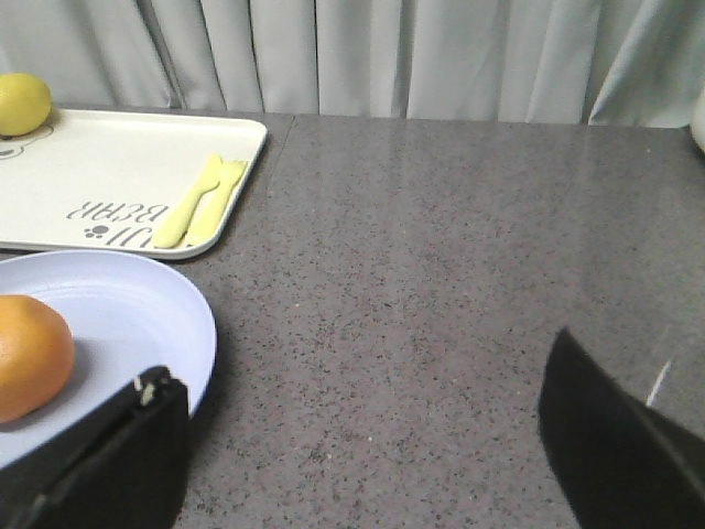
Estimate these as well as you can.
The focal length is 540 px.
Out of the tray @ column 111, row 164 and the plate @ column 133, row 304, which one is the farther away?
tray

